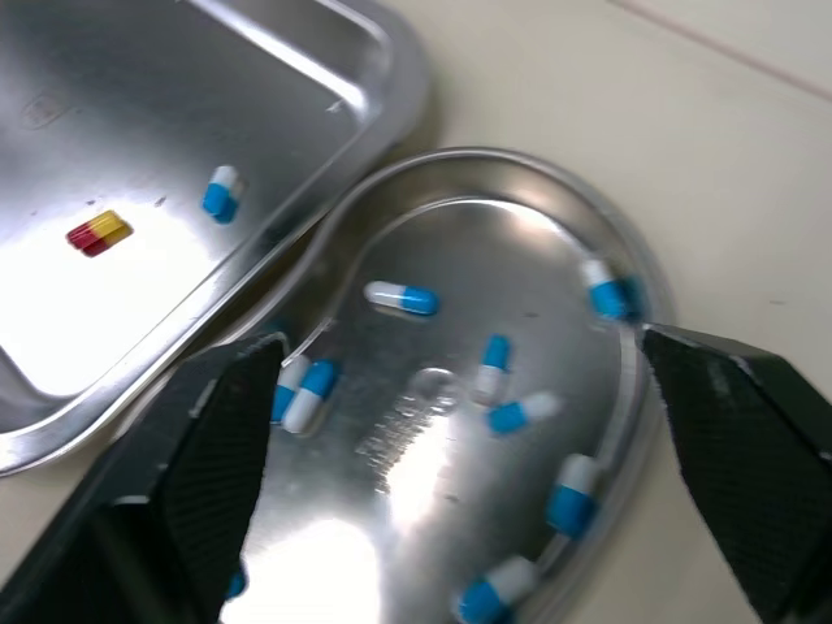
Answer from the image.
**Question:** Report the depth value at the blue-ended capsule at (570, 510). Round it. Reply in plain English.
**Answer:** Looks like 13 cm.

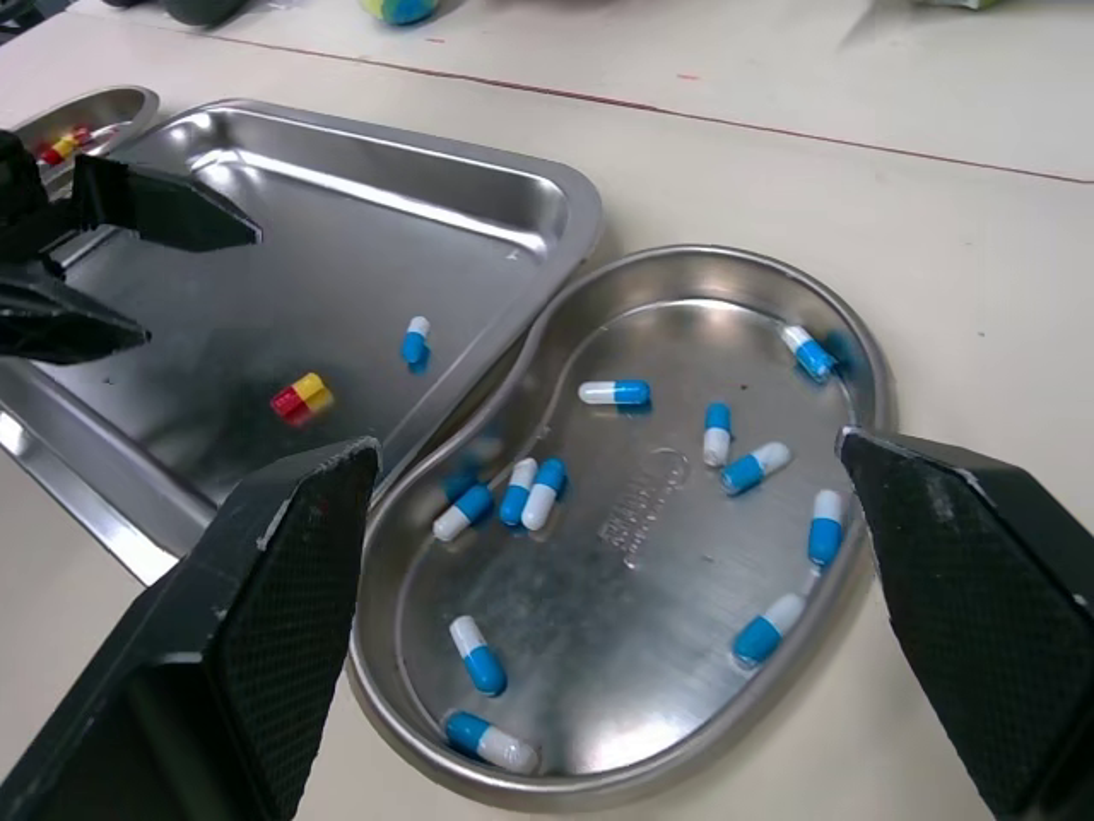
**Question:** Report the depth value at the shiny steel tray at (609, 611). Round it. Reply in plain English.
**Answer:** Looks like 18 cm.

